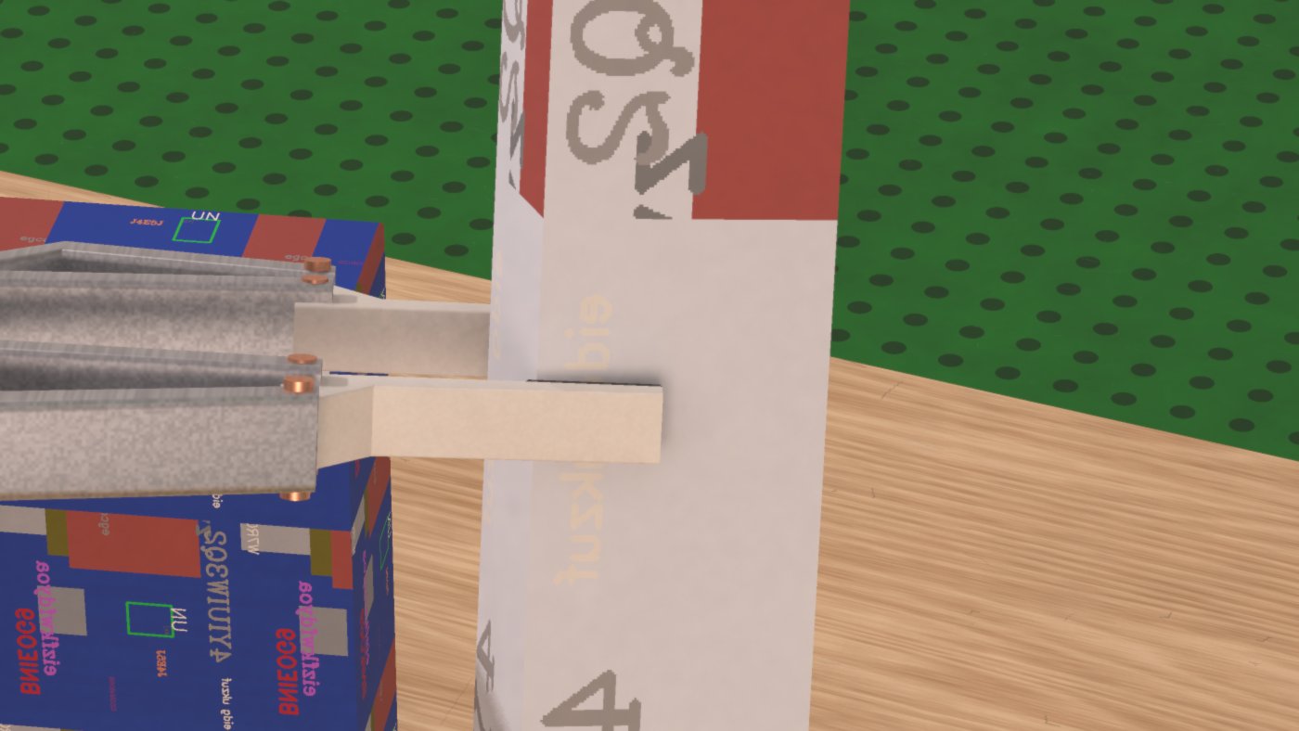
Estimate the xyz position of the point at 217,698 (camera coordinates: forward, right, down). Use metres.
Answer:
(0.940, -0.083, 0.064)

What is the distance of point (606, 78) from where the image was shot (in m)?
0.745

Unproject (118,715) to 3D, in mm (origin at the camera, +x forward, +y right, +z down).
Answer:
(945, -102, 67)

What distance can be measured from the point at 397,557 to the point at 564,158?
430 mm

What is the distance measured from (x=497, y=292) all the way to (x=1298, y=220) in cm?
223.0

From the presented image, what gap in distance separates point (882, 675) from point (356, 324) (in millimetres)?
349

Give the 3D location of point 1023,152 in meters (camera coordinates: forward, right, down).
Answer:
(3.046, 0.233, -0.132)

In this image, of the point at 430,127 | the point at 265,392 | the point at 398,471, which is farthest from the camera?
the point at 430,127

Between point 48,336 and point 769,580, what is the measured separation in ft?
0.413

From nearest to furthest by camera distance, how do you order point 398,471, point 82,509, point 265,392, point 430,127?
1. point 265,392
2. point 82,509
3. point 398,471
4. point 430,127

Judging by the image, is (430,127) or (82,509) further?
(430,127)

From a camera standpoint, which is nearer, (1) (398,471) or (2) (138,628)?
(2) (138,628)

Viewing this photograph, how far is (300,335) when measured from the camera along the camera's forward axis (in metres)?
0.800

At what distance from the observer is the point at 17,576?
931mm

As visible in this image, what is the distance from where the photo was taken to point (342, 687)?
935mm

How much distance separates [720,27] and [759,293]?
4.2 cm

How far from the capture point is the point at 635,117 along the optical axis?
29.42 inches

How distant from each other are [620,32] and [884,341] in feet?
6.919

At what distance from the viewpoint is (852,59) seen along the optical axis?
3.152 meters

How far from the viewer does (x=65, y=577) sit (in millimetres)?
930

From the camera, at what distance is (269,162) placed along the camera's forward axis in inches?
119.30

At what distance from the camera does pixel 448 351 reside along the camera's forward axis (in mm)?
802
